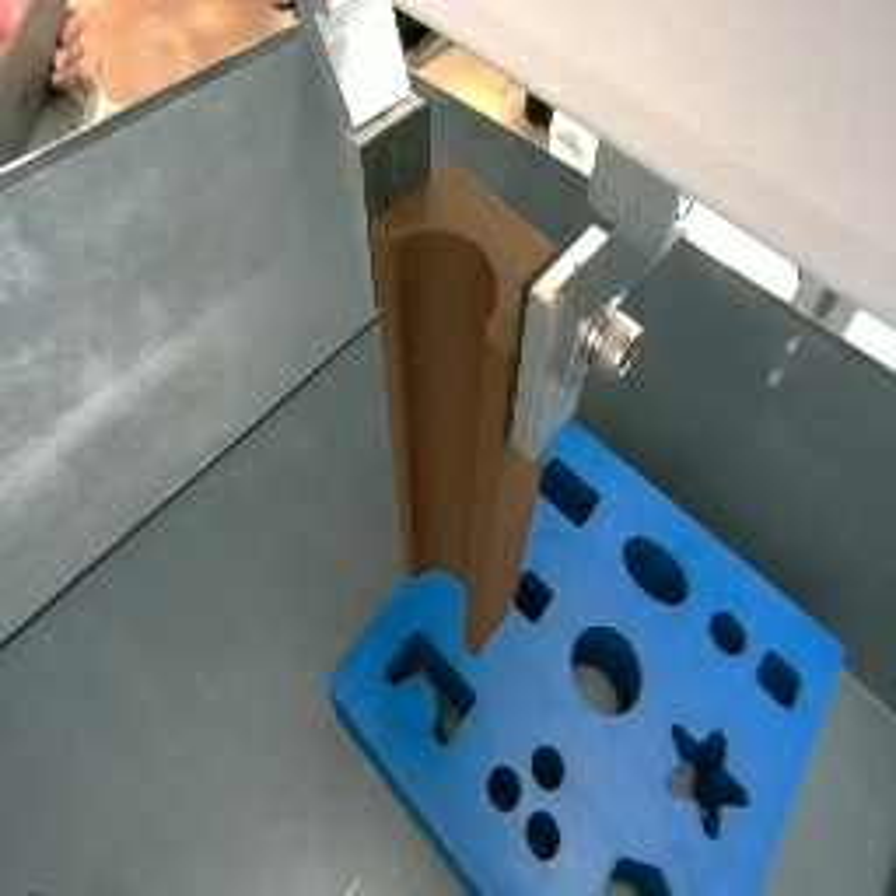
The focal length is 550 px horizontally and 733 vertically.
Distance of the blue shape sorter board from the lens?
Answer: 12.5 inches
